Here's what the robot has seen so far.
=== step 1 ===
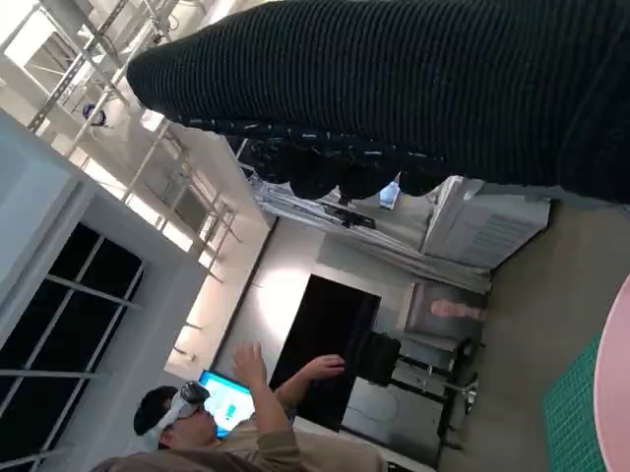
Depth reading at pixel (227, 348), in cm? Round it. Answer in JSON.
{"value_cm": 371}
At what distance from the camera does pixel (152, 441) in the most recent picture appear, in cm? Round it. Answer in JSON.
{"value_cm": 107}
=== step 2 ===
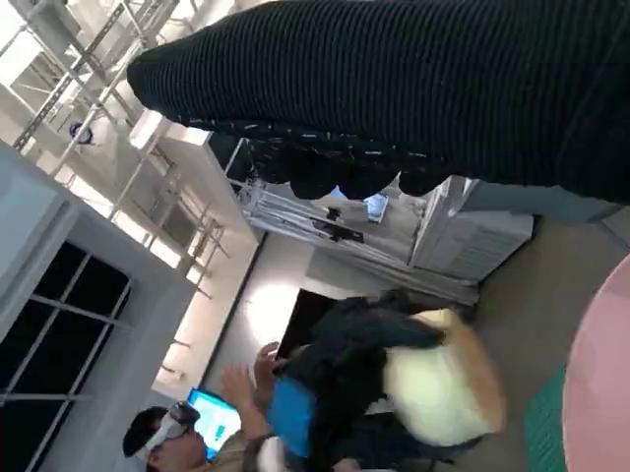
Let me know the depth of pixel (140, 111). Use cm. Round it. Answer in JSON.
{"value_cm": 285}
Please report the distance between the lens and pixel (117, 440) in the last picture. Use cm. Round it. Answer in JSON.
{"value_cm": 301}
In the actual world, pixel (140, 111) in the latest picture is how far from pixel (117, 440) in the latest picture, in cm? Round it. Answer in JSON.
{"value_cm": 248}
